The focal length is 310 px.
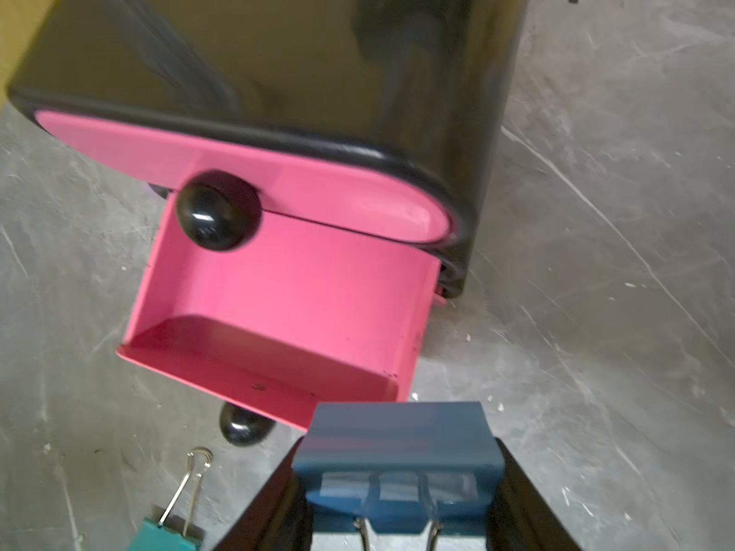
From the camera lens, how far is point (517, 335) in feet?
0.77

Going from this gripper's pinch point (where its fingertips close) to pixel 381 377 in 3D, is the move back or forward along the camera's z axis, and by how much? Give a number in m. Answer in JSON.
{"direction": "forward", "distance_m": 0.078}

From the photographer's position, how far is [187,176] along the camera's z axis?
0.473ft

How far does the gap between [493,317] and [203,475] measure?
268mm

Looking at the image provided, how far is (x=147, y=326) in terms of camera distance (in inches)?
7.95

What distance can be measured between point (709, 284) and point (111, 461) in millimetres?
507

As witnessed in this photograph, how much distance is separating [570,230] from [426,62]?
212 millimetres

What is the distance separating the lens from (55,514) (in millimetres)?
293

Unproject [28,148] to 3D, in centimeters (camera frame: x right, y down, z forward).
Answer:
(-40.8, -14.3, 41.5)

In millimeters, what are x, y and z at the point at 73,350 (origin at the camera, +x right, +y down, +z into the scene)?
(-286, 69, 330)

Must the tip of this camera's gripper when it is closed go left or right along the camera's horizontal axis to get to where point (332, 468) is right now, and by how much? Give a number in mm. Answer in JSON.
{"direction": "left", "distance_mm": 17}

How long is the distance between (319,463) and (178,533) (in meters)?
0.27

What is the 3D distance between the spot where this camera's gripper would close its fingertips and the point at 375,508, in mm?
19

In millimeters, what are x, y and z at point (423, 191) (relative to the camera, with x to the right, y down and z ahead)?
(17, -24, 92)

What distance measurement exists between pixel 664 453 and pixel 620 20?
0.35 m

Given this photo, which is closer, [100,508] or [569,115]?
[569,115]

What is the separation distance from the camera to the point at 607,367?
0.700 feet

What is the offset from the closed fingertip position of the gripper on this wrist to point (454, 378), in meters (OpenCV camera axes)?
(0.060, 0.024, 0.143)

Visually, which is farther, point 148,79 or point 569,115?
point 569,115

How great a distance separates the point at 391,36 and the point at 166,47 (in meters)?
0.08

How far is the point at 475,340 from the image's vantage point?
240 mm

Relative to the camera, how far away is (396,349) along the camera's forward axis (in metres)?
0.17

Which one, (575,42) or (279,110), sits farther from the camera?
(575,42)

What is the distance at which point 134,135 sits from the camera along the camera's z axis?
11.8cm

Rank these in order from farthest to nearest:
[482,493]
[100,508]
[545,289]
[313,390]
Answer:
[100,508] → [545,289] → [313,390] → [482,493]

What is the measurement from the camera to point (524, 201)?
10.06 inches

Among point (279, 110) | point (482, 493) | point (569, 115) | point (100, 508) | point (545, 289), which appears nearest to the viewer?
point (482, 493)
